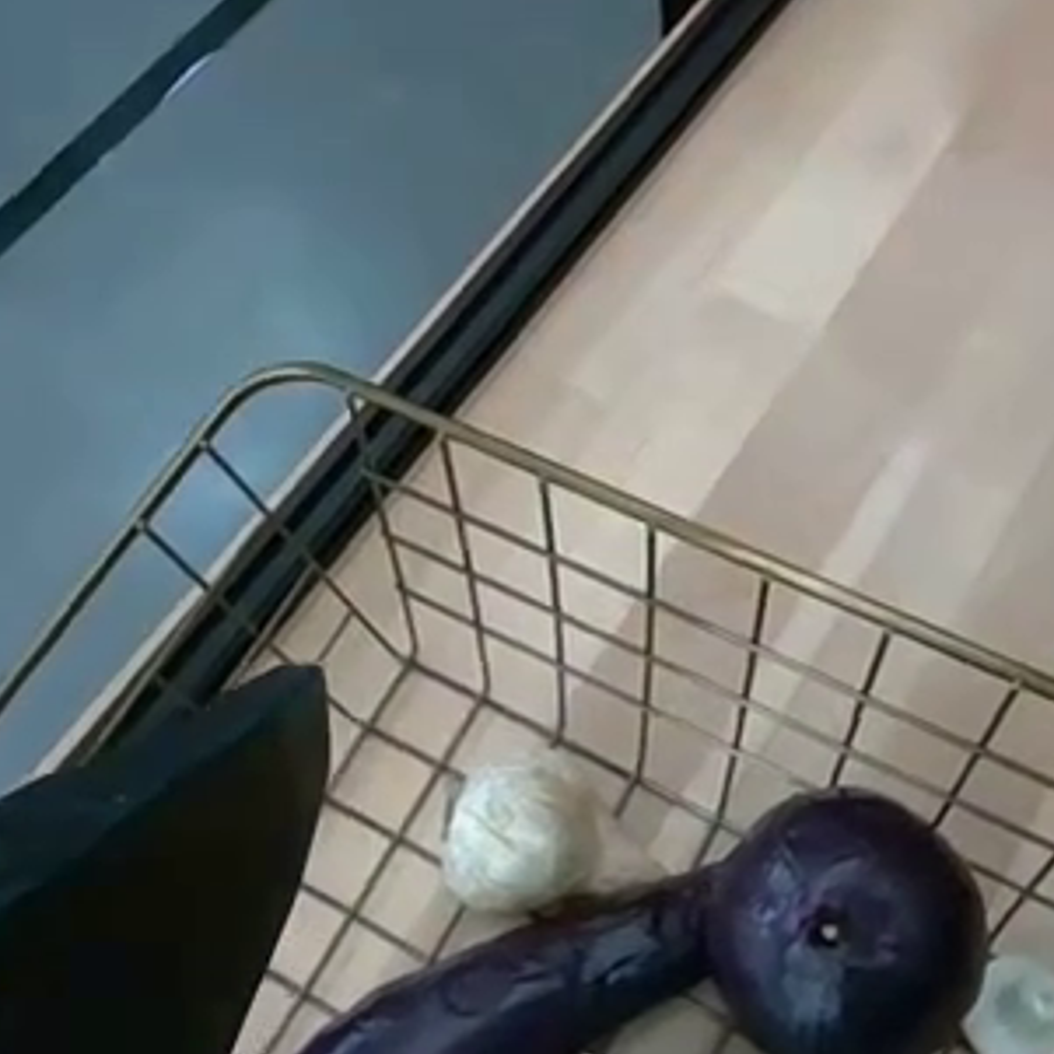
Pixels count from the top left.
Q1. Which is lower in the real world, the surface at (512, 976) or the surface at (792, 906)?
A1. the surface at (512, 976)

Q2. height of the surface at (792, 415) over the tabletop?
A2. approx. 0.0 centimetres

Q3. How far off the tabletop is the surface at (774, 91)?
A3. approx. 0.0 centimetres

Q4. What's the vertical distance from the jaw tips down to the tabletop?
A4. approx. 24.7 centimetres

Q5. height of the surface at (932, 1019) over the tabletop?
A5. approx. 6.2 centimetres

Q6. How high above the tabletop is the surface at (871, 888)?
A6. approx. 7.5 centimetres

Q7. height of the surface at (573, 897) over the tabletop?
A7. approx. 2.0 centimetres

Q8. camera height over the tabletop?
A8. approx. 35.4 centimetres

